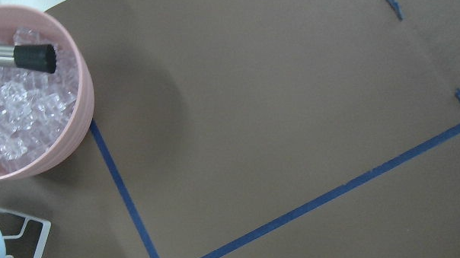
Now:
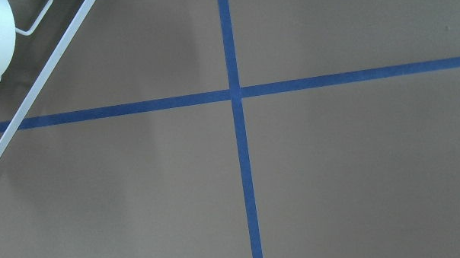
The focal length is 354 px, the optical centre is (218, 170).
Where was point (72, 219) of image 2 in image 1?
out of view
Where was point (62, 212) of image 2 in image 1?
out of view
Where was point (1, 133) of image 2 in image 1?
out of view
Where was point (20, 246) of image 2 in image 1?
out of view
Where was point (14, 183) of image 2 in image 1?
out of view
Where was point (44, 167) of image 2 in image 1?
out of view
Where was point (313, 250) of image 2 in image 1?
out of view
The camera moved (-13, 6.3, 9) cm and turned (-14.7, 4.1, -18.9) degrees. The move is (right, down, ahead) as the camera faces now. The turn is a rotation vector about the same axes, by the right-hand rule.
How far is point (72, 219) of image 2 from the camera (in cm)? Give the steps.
Same point in image 1: out of view, so can't triangulate
Depth ≈ 34.5 cm
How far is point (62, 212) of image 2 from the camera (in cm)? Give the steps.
Same point in image 1: out of view, so can't triangulate
Depth ≈ 34.5 cm
